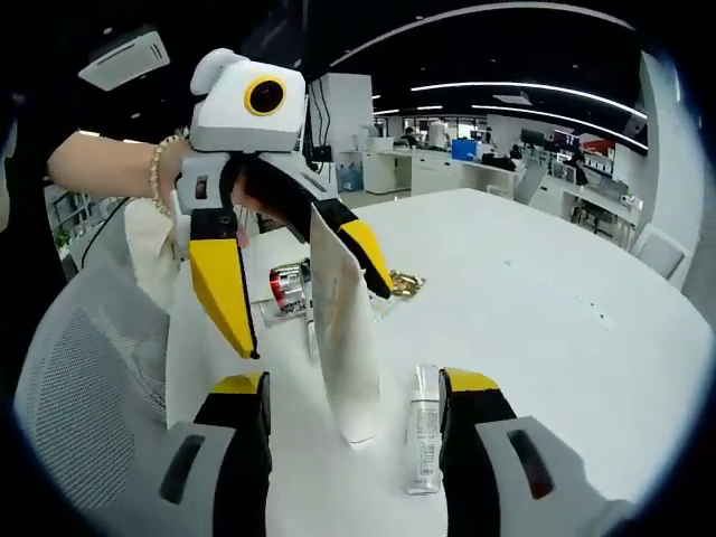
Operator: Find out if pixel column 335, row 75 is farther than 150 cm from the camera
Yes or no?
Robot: yes
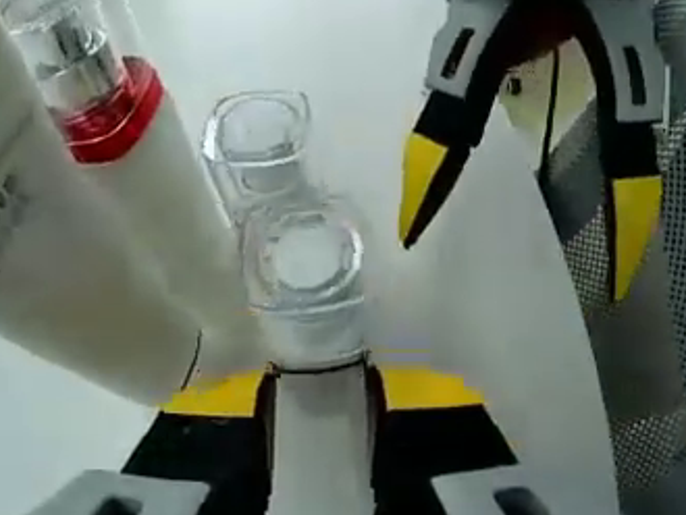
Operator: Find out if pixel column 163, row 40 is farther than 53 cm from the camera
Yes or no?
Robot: no
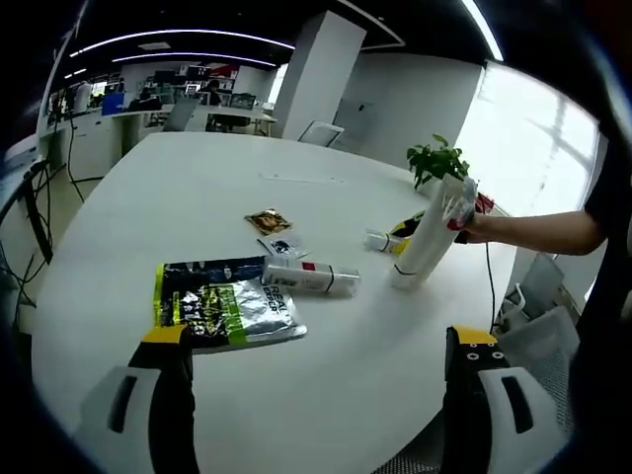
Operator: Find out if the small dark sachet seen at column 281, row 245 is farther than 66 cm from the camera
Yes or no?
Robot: no
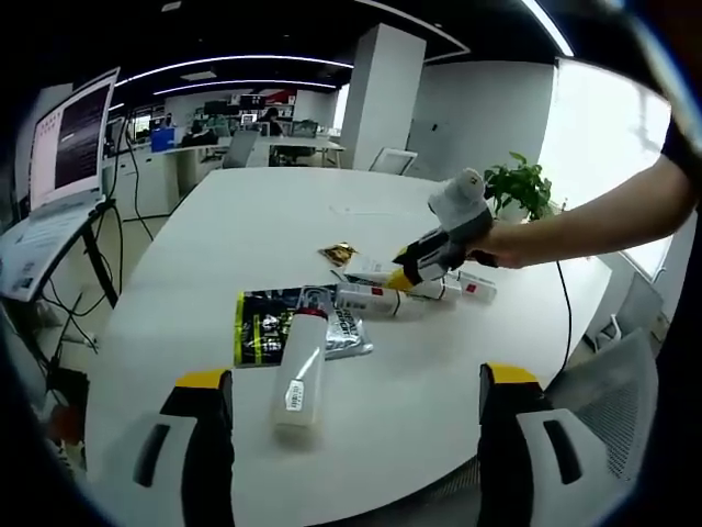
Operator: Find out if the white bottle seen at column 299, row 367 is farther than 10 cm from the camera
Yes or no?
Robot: yes
